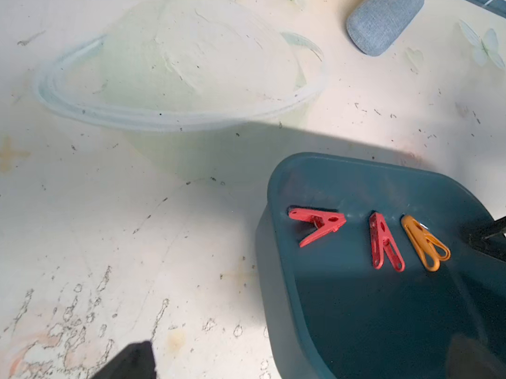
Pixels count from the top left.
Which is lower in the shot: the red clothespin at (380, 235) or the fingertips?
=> In the shot, the fingertips appear lower than the red clothespin at (380, 235).
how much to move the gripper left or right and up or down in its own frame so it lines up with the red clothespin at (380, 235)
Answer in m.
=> In gripper coordinates, pointing the fingers straight at the red clothespin at (380, 235) calls for a shift of 0.075 meters to the right and 0.101 meters down.
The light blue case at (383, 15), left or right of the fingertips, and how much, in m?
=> Measured left/right from the fingertips, the light blue case at (383, 15) sits 0.103 meters to the right.
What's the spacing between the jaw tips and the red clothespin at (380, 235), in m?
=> Measured at the fingertips, my distance to the red clothespin at (380, 235) is 0.215 meters.
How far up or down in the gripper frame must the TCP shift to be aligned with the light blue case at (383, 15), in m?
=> In the eye-in-hand camera, the up/down gap between the gripper's aim and the light blue case at (383, 15) is 0.067 meters up.
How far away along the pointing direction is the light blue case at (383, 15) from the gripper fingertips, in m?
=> The fingertips would draw level with the light blue case at (383, 15) after a forward move of 0.365 meters.
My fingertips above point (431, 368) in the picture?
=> Yes.
